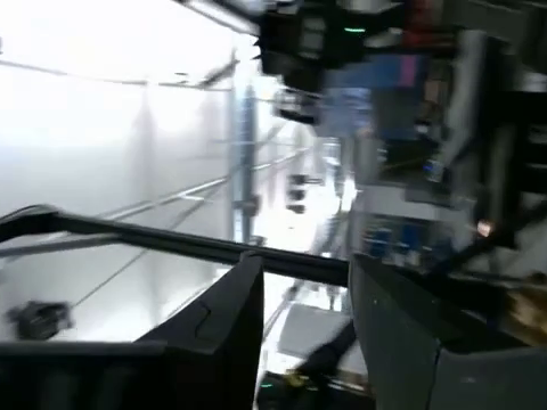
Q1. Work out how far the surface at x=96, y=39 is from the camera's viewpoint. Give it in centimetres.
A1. 230.2 centimetres from the camera.

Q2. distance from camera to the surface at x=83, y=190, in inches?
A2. Close to 91.9 inches.

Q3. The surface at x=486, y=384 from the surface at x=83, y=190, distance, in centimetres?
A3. They're about 260.2 centimetres apart.

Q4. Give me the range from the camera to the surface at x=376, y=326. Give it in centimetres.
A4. 8.3 centimetres from the camera.

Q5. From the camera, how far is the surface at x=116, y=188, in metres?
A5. About 2.597 metres.

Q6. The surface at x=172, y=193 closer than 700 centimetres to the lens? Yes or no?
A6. yes

